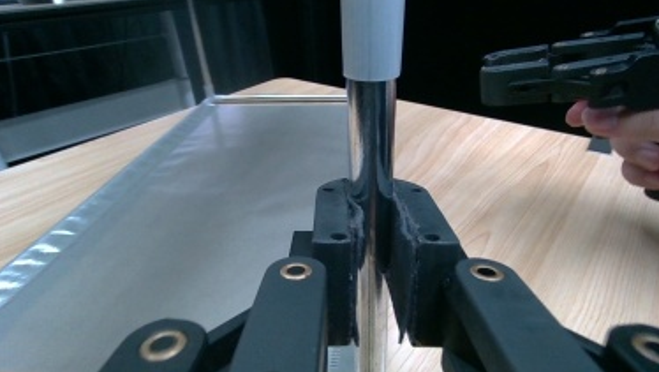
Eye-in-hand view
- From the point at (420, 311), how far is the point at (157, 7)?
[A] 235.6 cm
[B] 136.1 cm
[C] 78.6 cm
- [B] 136.1 cm
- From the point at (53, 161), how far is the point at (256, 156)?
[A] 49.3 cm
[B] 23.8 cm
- [B] 23.8 cm
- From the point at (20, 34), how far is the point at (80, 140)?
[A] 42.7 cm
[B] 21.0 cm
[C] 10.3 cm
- [A] 42.7 cm
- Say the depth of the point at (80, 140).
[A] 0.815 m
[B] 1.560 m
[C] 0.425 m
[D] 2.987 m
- [B] 1.560 m
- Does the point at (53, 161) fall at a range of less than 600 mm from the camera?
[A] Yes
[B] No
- [A] Yes
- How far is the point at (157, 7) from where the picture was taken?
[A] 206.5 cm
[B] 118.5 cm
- [B] 118.5 cm
